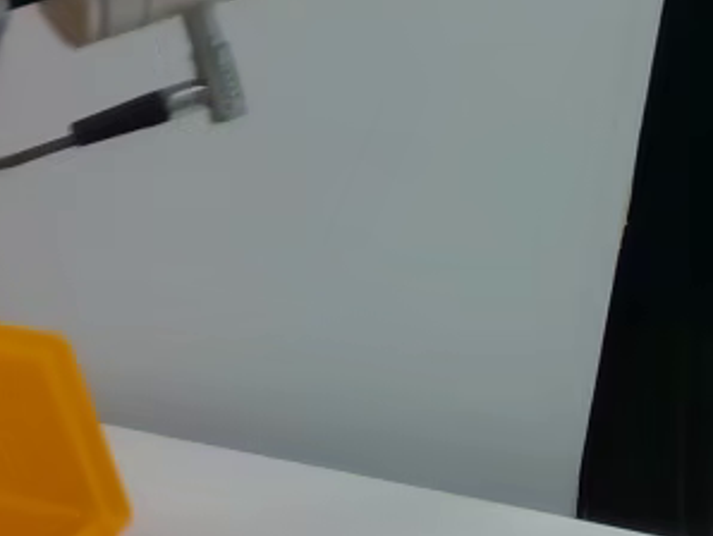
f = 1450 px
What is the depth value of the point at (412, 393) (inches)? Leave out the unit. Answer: 35.4
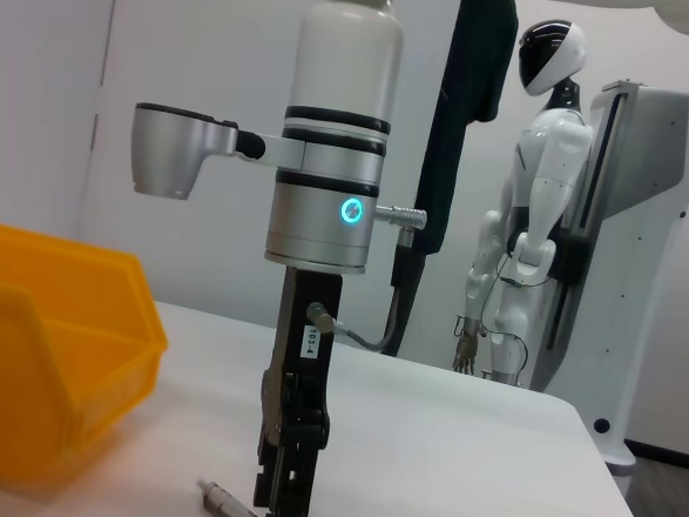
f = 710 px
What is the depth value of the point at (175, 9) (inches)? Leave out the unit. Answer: 33.5
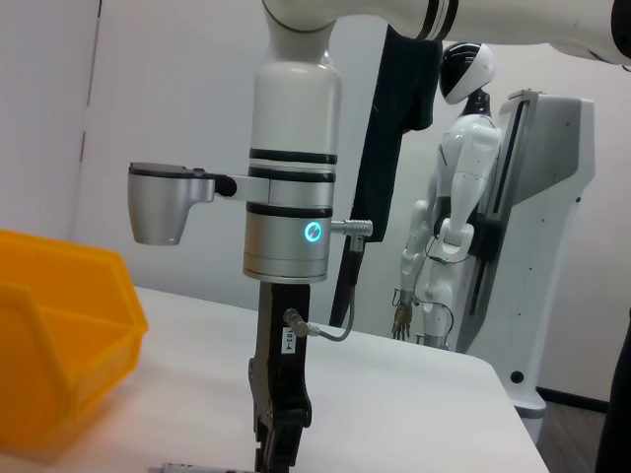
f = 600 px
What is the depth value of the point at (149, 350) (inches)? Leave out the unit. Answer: 25.0
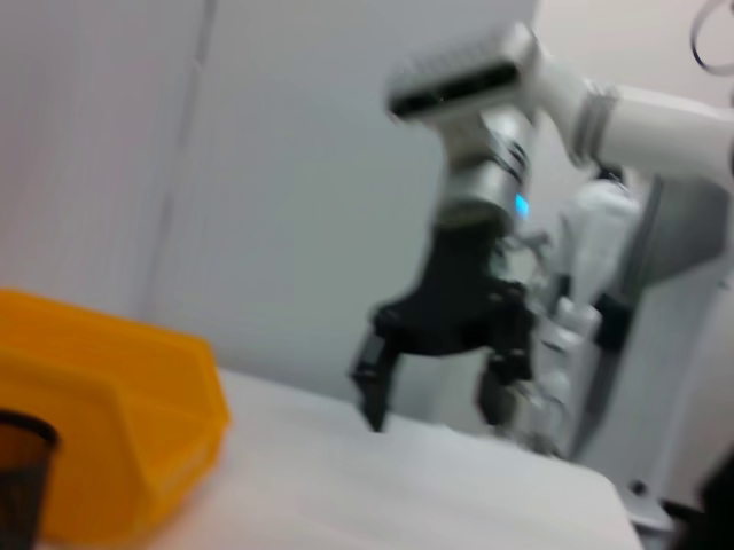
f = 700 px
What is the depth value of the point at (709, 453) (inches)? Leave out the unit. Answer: 106.9
